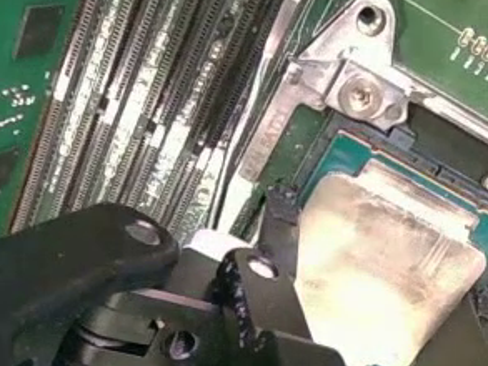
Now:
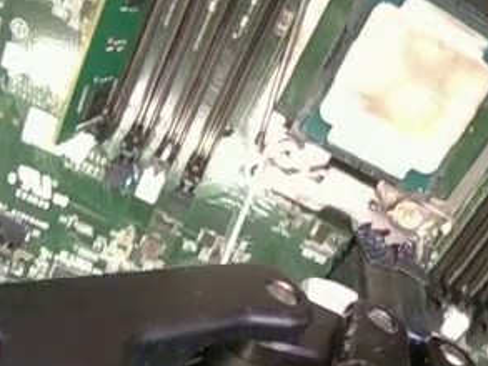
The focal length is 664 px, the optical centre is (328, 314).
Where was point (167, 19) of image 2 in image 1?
[52, 184]
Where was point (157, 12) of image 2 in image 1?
[36, 177]
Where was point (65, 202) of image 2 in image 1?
out of view
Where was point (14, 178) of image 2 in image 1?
out of view
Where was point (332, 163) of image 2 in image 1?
hidden
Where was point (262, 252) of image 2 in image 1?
out of view
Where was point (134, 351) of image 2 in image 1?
on the gripper
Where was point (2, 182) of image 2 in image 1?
out of view
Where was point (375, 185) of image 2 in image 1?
out of view
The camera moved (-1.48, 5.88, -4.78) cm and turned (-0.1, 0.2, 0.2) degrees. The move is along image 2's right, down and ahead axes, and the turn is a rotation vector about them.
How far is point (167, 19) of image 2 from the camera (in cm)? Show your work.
Same point in image 1: (52, 184)
Lens distortion: small
Without the rotation = (52, 184) rotated by (0.1, -0.2, -0.2) degrees = (49, 184)
Parallax in y = 184 − 19 = 165 px
Pixels from centre = 184 − 314 = -130 px
Depth = (focal length × move down − pixels from centre × move ahead) ÷ parallax = (664 × 5.88 − (-130) × (-4.78)) ÷ 165 = (3904.32 − 621.4) ÷ 165 = 3282.92 ÷ 165 = 19.9 cm
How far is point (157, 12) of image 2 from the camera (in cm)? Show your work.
Same point in image 1: (36, 177)
Lens distortion: small
Without the rotation = (36, 177) rotated by (0.1, -0.2, -0.2) degrees = (33, 177)
Parallax in y = 177 − 12 = 165 px
Pixels from centre = 177 − 314 = -137 px
Depth = (focal length × move down − pixels from centre × move ahead) ÷ parallax = (664 × 5.88 − (-137) × (-4.78)) ÷ 165 = (3904.32 − 654.86) ÷ 165 = 3249.46 ÷ 165 = 19.7 cm
